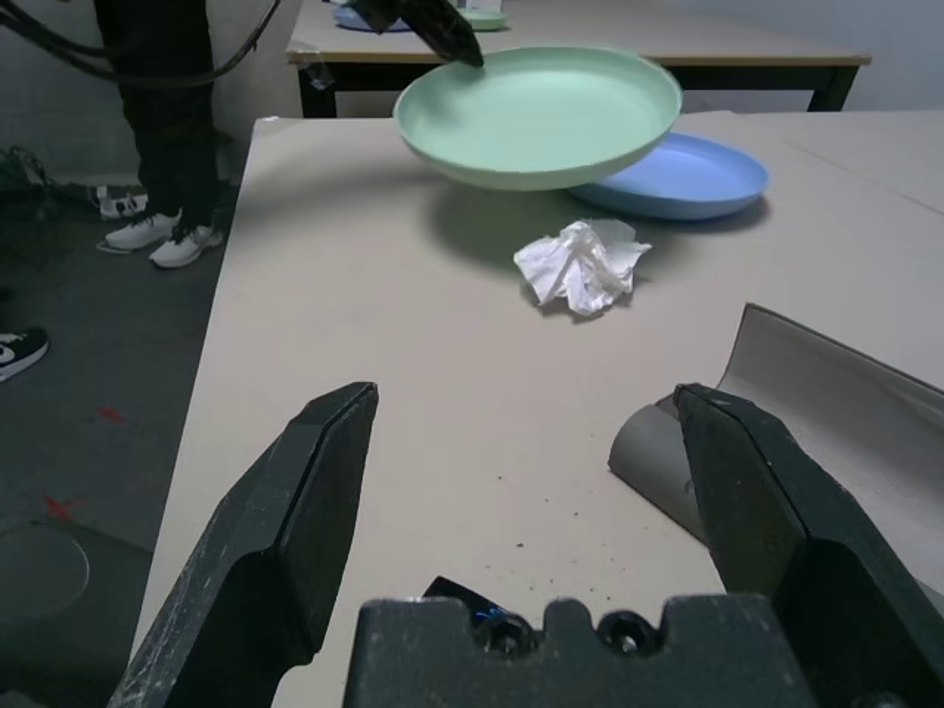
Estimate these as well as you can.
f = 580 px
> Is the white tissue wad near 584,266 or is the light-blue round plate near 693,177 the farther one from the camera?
light-blue round plate
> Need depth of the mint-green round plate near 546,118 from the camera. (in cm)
41.1
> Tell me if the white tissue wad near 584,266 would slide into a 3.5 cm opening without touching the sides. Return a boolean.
false
